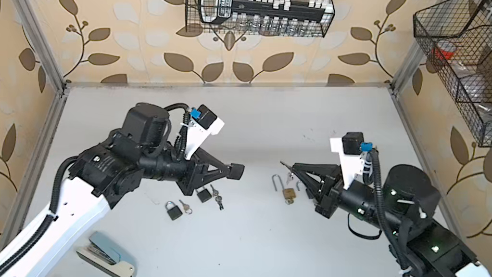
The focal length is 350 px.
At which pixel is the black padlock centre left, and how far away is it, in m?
(174, 212), 0.935 m
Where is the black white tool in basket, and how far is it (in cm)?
(216, 1), 85.8 cm
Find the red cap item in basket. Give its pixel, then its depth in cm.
(445, 50), 89.3 cm
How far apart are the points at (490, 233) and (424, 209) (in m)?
0.564
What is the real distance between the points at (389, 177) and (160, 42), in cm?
81.5
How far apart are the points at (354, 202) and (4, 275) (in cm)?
51.3
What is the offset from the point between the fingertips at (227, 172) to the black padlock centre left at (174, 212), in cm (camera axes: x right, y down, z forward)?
-12.4, 14.3, 26.4
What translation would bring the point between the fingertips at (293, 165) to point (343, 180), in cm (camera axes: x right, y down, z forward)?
6.3, 1.4, -8.3
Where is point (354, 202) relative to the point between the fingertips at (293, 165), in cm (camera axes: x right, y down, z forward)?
8.0, 4.9, -8.5
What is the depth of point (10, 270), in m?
0.413
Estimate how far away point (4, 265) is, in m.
0.416
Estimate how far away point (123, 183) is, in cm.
50.0
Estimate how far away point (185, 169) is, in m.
0.602
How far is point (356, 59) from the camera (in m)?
1.185
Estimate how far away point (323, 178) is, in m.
0.619
